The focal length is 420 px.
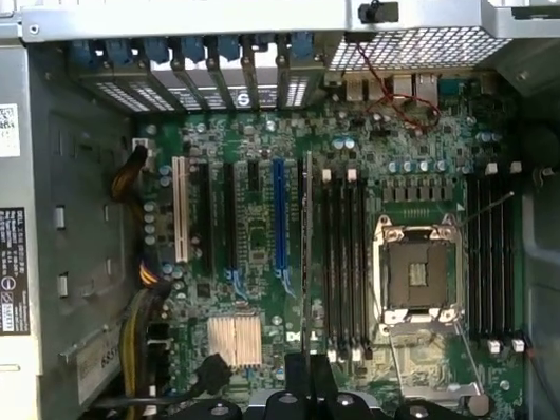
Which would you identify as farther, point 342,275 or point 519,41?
point 342,275

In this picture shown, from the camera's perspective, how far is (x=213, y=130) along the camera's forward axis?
351 mm

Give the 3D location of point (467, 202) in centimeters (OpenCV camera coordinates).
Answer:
(16.0, -0.7, 35.6)

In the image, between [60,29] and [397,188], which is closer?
[60,29]

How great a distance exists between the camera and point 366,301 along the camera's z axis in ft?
1.153

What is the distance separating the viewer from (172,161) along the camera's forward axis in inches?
13.22

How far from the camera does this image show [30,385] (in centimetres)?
20.6

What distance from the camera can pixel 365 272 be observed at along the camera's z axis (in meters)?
0.352

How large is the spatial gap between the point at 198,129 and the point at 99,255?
0.132 metres

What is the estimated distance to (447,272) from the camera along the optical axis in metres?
0.358

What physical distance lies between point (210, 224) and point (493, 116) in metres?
0.258

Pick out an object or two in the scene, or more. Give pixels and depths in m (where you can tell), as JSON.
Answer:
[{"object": "empty processor socket", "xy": [417, 278], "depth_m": 0.357}, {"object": "ram", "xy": [308, 259]}]

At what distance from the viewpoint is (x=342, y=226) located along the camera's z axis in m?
0.354

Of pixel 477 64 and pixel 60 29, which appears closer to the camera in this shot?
pixel 60 29

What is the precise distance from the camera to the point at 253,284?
0.355 m

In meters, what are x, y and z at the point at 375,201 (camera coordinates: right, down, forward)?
(0.081, -0.008, 0.356)

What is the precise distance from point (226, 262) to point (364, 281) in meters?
0.117

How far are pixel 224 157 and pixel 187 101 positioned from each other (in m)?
0.058
